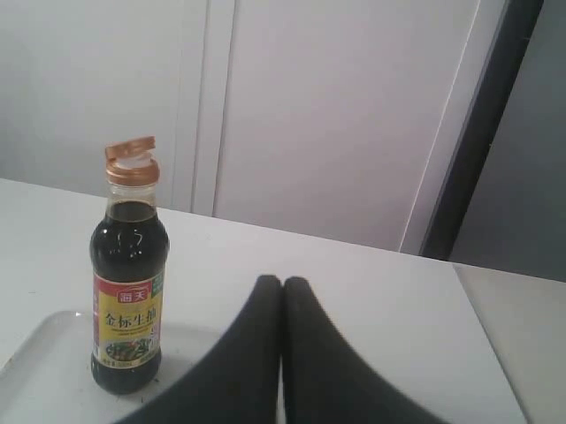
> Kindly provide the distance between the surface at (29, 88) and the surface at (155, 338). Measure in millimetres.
approximately 1005 mm
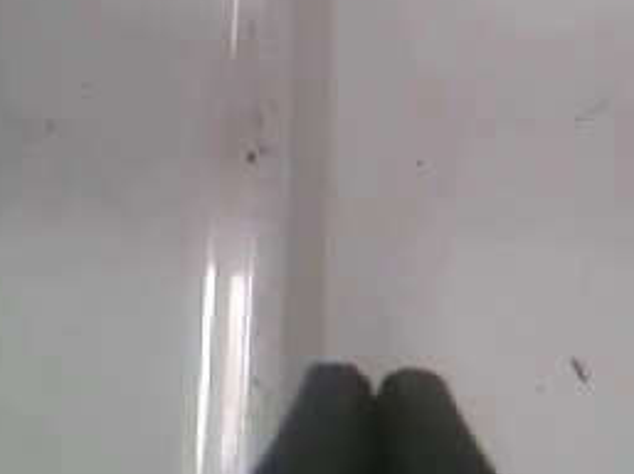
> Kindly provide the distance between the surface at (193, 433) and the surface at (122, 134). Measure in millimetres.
approximately 63 mm
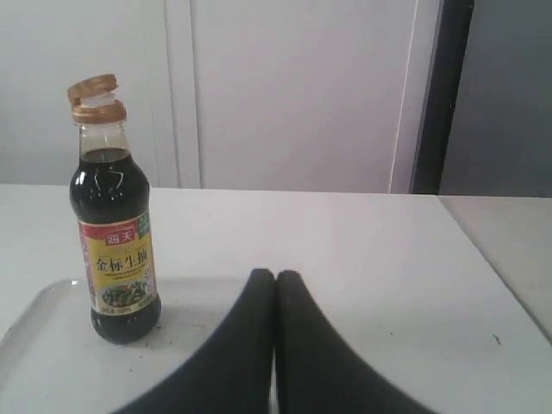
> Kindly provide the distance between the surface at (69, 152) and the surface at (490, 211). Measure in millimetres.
approximately 1067 mm
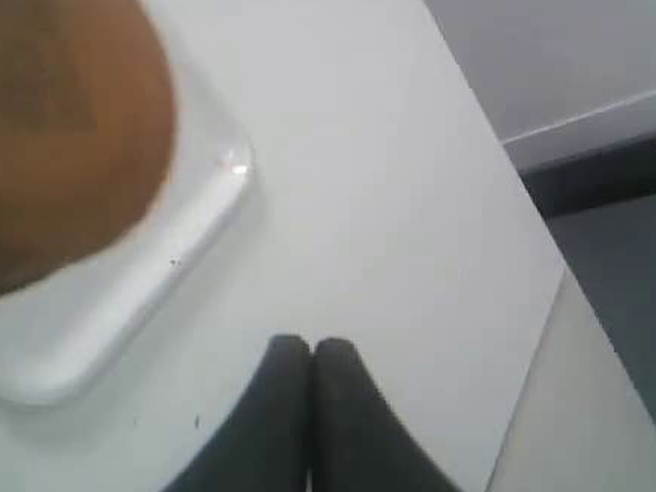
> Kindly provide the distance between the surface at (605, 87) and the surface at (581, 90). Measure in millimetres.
approximately 33 mm
